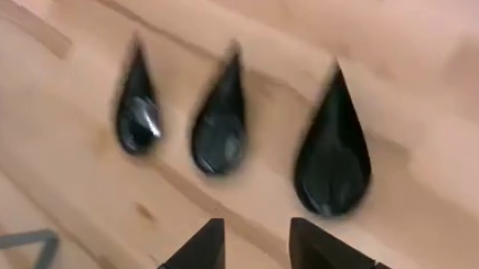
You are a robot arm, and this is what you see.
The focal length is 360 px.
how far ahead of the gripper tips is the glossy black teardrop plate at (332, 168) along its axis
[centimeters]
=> The approach-axis offset between the TCP and the glossy black teardrop plate at (332, 168) is 12.4 centimeters.
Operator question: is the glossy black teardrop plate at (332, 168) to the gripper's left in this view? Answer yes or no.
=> no
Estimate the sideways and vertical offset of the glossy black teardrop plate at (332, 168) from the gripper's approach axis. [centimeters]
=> The in-plane displacement from the gripper axis to the glossy black teardrop plate at (332, 168) amounts to 5.5 centimeters right and 2.1 centimeters down.
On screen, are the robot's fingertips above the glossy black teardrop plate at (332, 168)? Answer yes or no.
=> No.
